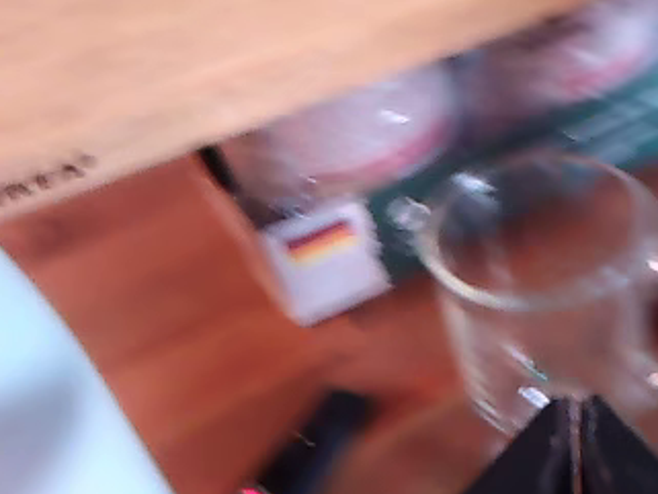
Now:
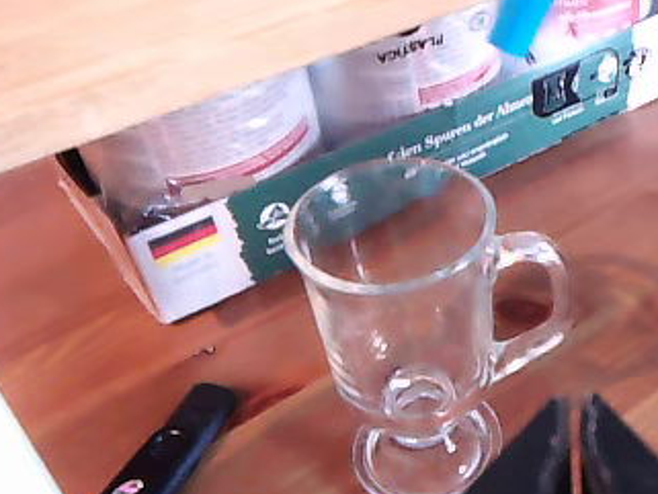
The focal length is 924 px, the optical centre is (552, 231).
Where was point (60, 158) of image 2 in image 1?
[197, 155]
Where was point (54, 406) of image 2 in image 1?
[186, 410]
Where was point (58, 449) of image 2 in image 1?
[188, 457]
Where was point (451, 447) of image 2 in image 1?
hidden
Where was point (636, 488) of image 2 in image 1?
on the gripper
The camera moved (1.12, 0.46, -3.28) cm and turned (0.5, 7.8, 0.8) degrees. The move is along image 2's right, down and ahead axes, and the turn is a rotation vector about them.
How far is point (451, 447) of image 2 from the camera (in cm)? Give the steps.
In image 1: hidden, so can't triangulate
Depth by eye: about 35.1 cm
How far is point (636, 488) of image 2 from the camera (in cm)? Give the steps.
In image 1: it moves with the camera, so can't triangulate
Depth by eye: about 10.1 cm
